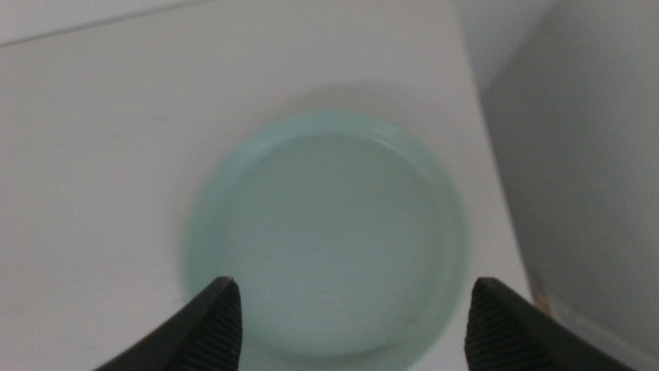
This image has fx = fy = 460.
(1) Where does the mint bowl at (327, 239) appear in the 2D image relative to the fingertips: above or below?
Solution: above
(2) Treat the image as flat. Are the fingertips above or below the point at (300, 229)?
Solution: below
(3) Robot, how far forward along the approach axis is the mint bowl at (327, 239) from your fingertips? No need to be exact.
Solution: 7 in
